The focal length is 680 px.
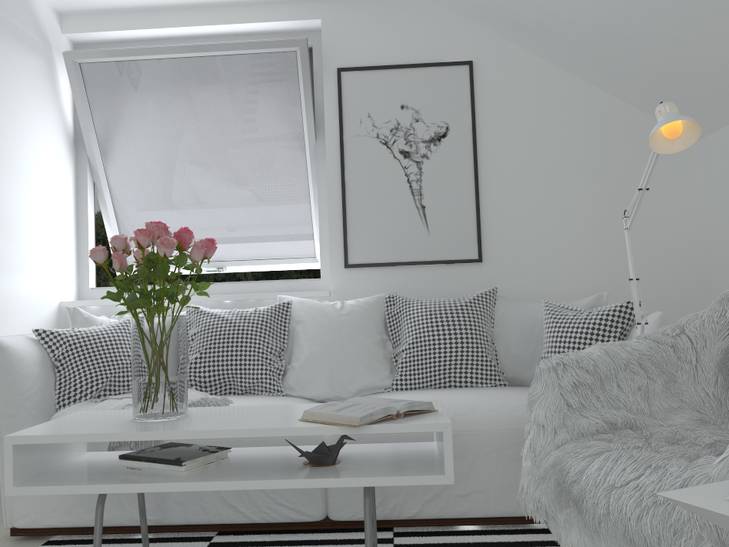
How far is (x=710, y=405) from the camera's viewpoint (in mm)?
1826

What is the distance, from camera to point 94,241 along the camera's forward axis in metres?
3.87

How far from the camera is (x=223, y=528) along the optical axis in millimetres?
2515

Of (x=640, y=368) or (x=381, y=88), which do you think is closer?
(x=640, y=368)

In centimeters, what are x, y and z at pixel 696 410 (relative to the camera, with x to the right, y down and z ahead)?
(88, 36, 183)

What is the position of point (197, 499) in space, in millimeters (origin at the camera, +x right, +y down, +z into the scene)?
(-613, 829, 2494)

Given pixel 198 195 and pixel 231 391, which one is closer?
pixel 231 391

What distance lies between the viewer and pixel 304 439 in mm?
2499

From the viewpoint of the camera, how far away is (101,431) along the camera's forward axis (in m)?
1.86

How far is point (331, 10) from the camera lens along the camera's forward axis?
3671 mm

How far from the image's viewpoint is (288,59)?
3.61 meters

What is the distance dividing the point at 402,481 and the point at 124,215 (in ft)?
9.35

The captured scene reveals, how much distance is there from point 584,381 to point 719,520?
2.62 feet

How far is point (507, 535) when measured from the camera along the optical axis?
242cm

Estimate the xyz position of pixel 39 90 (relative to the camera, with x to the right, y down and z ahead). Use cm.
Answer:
(-165, -93, 345)

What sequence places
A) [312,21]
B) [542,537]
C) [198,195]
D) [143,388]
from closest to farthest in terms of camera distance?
[143,388]
[542,537]
[312,21]
[198,195]

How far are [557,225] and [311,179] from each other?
4.53ft

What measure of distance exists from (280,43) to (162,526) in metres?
2.38

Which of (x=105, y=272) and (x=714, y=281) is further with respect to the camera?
(x=105, y=272)

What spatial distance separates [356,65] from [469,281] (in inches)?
51.4

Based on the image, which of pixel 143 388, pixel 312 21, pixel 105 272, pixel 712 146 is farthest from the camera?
pixel 105 272

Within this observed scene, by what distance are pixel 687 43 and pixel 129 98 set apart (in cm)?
276

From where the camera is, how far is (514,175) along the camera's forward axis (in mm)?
3590
